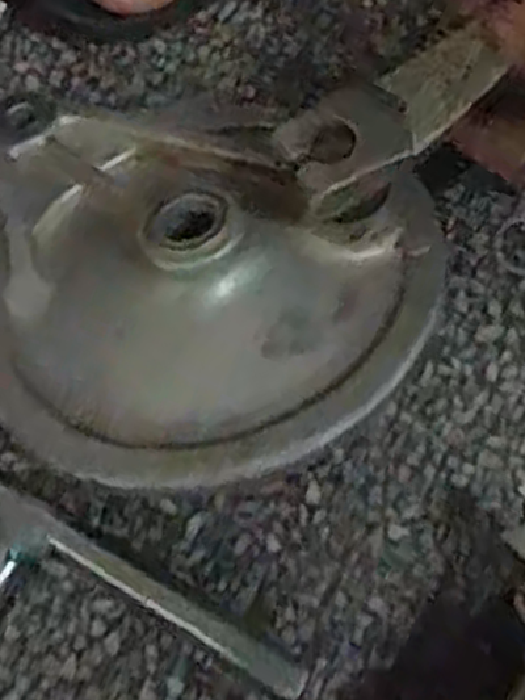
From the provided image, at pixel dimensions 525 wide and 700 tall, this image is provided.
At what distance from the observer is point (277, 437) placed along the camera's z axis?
0.248 metres

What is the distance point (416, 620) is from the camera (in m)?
0.304

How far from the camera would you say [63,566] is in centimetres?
31.2

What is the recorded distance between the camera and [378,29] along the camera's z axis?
0.343m

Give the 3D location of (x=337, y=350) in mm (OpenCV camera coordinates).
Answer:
(20, 0, 260)

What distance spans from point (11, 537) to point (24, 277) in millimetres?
76

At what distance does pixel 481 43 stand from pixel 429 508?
141 millimetres

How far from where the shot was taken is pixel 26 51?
1.152ft

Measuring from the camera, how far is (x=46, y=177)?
1.023 feet

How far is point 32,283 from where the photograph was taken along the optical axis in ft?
0.960

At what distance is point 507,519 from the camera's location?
0.307 meters

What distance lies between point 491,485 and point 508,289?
0.205ft

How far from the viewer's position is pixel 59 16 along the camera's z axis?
35.2 centimetres

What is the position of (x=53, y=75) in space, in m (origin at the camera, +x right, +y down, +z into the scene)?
(-0.074, -0.097, 0.349)

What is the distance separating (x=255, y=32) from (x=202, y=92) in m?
0.031

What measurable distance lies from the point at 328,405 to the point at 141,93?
15.1cm

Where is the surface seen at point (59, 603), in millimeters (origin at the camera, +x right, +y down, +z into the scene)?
(-60, 74, 311)

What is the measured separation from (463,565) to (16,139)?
19.3cm
